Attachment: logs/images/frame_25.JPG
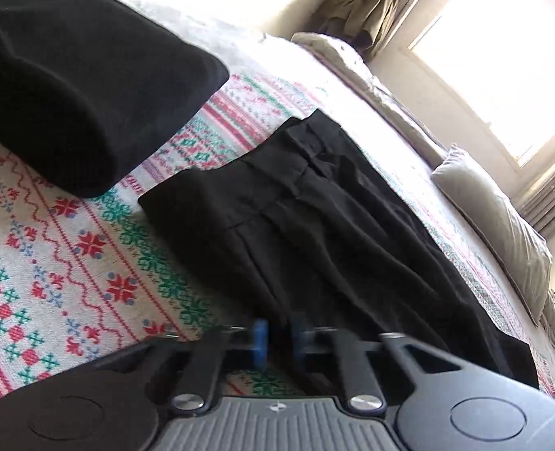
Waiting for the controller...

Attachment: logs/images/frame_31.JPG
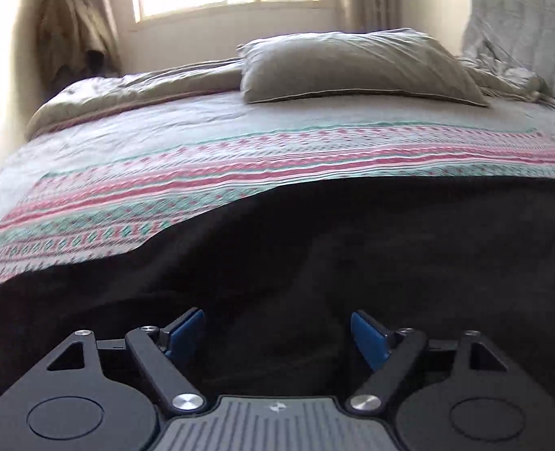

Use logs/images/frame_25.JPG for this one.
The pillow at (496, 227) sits 75.0 centimeters from the camera.
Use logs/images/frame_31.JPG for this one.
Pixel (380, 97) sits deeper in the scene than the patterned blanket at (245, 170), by 30.0 centimeters.
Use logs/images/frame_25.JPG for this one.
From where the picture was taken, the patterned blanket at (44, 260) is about 10.8 centimeters away.
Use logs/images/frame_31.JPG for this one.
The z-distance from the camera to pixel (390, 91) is 62.3 centimeters.
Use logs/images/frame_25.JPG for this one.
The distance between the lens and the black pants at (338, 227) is 22.6 centimeters.
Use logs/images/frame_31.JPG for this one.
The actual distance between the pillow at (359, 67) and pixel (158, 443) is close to 71.6 centimeters.
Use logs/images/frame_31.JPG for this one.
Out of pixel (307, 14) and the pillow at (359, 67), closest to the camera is the pillow at (359, 67).
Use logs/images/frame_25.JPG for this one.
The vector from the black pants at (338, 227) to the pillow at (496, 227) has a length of 81.6 centimeters.
